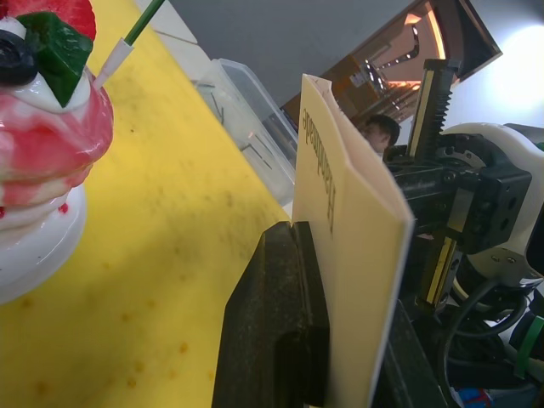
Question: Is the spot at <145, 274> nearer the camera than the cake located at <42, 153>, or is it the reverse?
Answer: cake located at <42, 153>

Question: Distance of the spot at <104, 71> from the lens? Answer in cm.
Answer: 13.5

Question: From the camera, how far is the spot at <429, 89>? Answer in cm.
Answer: 14.3

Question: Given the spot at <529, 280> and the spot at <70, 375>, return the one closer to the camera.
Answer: spot at <70, 375>

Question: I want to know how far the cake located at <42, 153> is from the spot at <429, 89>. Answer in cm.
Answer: 14.7

